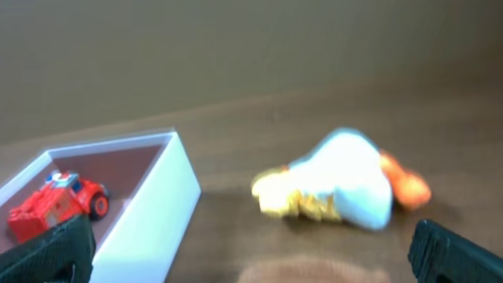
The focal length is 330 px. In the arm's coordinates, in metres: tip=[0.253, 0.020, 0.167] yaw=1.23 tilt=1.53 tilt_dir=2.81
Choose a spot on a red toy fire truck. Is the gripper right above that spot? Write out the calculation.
Red toy fire truck: pixel (70, 196)
Spot straight below the gripper: below the image
Error right in the image ~ -0.251 m
Error up in the image ~ 0.212 m
Image right, in the arm's axes = (cos(yaw), sin(yaw)) = (cos(1.23), sin(1.23)) = (0.334, 0.942)
Image up, in the arm's axes = (-sin(yaw), cos(yaw)) = (-0.942, 0.334)
Move = error right * image right + error up * image up = -0.251 * (0.334, 0.942) + 0.212 * (-0.942, 0.334) = (-0.284, -0.166) m
New position = tip + move = (0.253, 0.020) + (-0.284, -0.166) = (-0.031, -0.146) m
Length of the move = sqrt((-0.284)**2 + (-0.166)**2) = 0.329 m
Lined up (within 0.02 m)? 0.329 >= 0.02, so no
